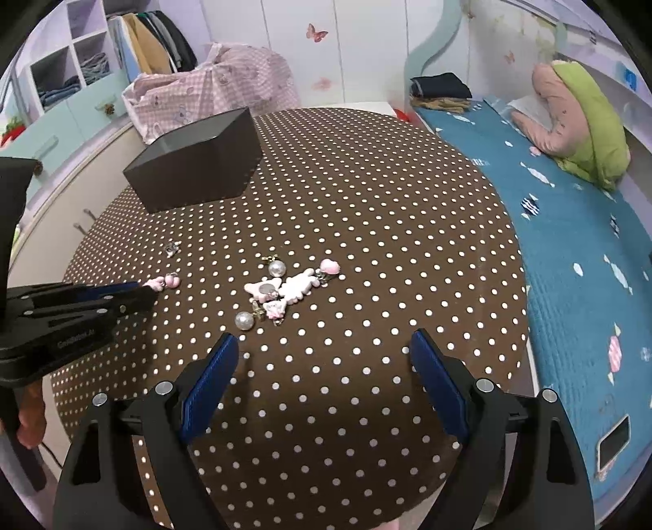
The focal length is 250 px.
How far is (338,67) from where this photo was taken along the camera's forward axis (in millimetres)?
1157

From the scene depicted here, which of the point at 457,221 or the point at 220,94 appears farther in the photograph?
the point at 220,94

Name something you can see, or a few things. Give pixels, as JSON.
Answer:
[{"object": "blue cover", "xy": [571, 244]}]

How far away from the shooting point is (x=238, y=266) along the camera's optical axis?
18.4cm

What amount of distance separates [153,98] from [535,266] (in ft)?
4.610

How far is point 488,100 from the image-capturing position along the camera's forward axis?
109.1cm

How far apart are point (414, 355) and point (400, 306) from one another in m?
0.041

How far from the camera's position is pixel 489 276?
0.476 feet

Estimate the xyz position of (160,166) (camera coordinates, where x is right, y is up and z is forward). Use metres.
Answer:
(-0.168, 0.110, 0.208)

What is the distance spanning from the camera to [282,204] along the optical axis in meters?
0.222

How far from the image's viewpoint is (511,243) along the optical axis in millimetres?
157

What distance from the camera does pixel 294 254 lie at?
0.600 ft

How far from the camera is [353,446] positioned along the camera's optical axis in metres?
0.102

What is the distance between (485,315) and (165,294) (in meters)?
0.236

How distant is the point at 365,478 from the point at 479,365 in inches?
3.36

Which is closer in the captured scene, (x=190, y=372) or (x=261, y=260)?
(x=190, y=372)

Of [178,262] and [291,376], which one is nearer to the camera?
[291,376]

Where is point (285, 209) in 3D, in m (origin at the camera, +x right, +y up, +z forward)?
(-0.031, 0.055, 0.216)
